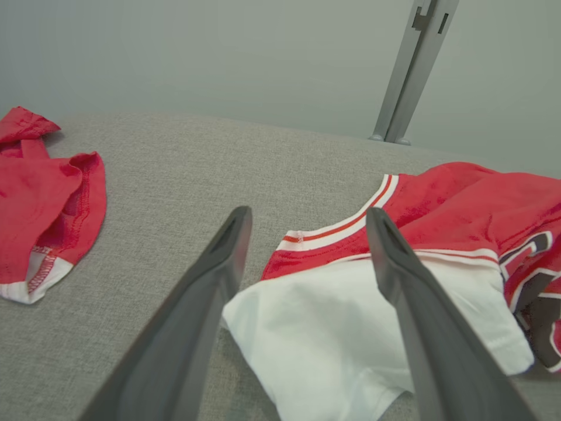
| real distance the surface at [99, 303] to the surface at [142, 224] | 2.5 inches |
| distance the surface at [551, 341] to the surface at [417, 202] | 5.2 inches |
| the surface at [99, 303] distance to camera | 6.9 inches |
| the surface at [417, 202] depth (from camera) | 9.5 inches |
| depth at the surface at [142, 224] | 8.7 inches |
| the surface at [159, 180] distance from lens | 10.2 inches |
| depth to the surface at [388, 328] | 5.3 inches |
